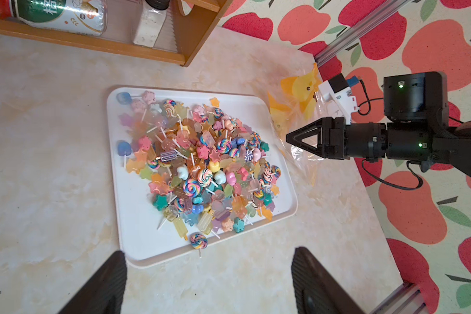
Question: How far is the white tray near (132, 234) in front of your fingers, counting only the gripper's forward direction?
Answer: Around 16.7 cm forward.

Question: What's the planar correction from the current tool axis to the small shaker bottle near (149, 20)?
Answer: 9.6 cm to the left and 7.2 cm up, then it's aligned.

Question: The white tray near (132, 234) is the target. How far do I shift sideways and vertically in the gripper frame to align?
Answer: To center the white tray near (132, 234) on the tool axis, the gripper moves 10.7 cm to the left and 18.4 cm down.

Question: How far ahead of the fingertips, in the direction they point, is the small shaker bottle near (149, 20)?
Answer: About 35.8 cm along the axis.

